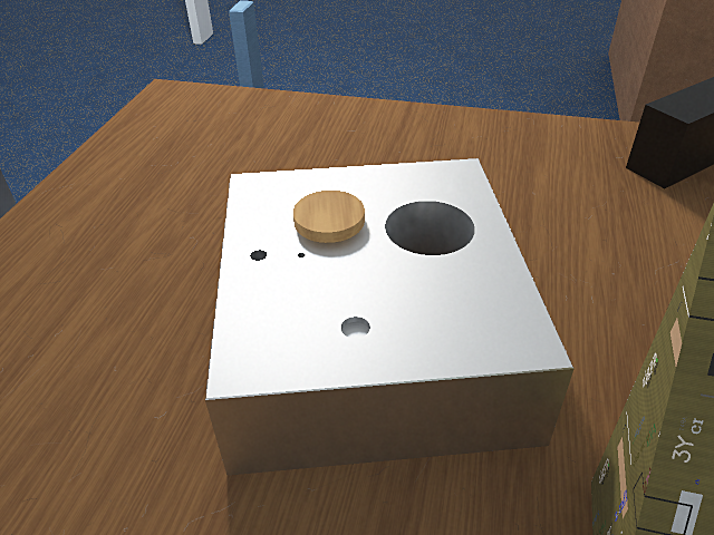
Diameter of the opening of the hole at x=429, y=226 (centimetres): 5
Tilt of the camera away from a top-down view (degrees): 49
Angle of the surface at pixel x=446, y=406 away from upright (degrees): 0
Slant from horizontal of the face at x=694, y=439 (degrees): 63
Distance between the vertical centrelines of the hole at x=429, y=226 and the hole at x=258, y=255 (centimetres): 9
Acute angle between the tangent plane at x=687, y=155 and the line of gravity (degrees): 0
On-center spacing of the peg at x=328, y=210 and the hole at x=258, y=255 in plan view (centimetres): 4
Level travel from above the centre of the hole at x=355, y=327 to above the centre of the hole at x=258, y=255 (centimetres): 7
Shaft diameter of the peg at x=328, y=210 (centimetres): 4
